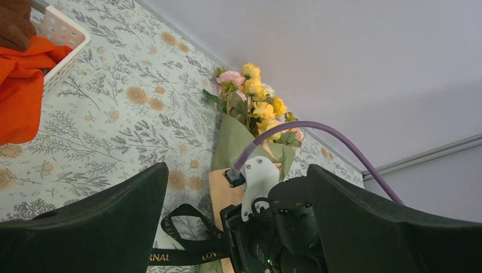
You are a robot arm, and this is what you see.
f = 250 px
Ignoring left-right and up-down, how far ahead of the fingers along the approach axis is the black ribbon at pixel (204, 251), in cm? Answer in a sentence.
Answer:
Moving straight along its axis, the tool tip reaches the level of the black ribbon at pixel (204, 251) after 3.5 centimeters.
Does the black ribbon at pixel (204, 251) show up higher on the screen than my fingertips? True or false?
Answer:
False.
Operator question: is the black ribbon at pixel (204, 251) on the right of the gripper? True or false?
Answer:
False.
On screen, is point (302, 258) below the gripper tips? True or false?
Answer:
True.
